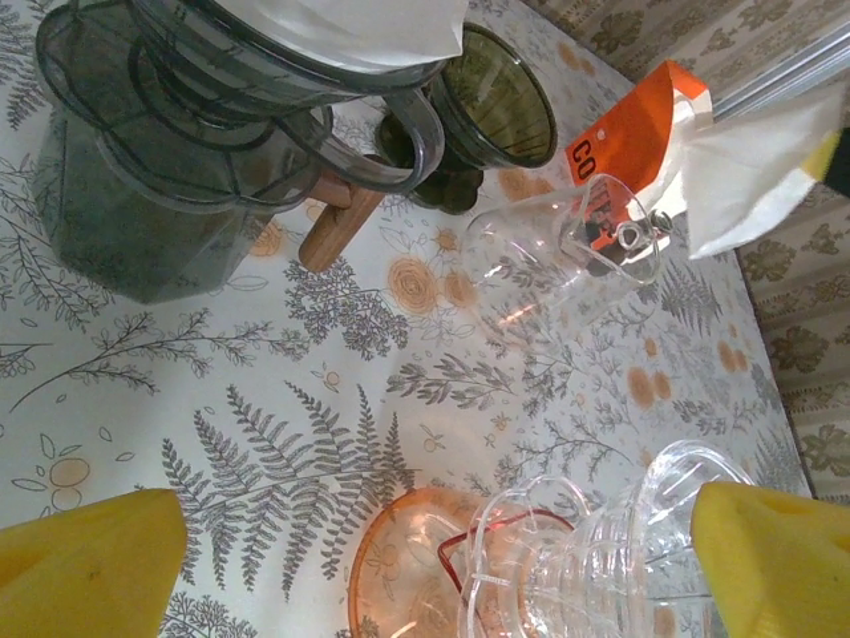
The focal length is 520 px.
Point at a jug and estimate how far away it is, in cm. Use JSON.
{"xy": [229, 72], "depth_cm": 12.6}
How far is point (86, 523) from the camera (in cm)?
7.7
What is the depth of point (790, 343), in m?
0.74
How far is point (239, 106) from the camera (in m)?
0.15
